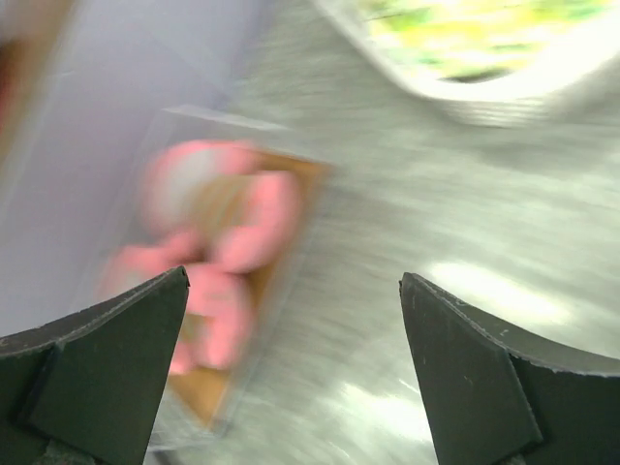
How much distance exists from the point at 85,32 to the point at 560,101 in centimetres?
43.8

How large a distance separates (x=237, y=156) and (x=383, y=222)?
0.155m

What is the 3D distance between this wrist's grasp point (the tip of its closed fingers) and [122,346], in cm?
6.7

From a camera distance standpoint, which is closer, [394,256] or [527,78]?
[527,78]

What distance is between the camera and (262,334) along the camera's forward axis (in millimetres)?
375

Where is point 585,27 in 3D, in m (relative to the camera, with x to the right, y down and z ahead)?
(0.182, -0.136, 0.247)

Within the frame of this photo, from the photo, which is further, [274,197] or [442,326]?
[274,197]

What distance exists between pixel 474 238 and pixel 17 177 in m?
0.426

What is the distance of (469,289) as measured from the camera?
0.920 feet

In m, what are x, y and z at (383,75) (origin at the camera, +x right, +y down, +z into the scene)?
(0.076, -0.164, 0.386)

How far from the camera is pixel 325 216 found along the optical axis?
14.87 inches

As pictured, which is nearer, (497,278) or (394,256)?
(497,278)

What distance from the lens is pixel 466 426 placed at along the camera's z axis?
89mm

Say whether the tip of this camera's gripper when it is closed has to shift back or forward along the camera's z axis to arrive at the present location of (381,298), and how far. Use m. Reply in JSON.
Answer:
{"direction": "forward", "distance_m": 0.170}

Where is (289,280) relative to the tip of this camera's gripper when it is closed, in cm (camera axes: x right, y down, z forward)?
(-1.4, 2.8, 22.9)

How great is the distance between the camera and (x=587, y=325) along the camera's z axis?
0.768 feet

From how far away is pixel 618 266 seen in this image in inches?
9.20

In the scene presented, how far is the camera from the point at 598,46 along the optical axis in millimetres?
194

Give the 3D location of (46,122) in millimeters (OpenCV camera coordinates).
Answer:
(-263, -113, 375)

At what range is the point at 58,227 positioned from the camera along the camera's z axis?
1.331 ft

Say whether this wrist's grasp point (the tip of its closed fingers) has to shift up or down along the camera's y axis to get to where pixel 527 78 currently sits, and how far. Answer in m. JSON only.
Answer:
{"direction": "up", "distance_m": 0.105}

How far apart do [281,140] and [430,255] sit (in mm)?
226

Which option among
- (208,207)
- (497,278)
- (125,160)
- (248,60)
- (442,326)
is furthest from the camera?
(248,60)

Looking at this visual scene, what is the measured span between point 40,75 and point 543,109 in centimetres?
31.2

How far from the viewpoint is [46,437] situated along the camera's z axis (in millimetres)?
72

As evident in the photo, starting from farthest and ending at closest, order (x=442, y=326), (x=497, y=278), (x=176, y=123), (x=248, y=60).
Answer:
(x=248, y=60) > (x=176, y=123) > (x=497, y=278) > (x=442, y=326)

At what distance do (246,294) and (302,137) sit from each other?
0.609ft
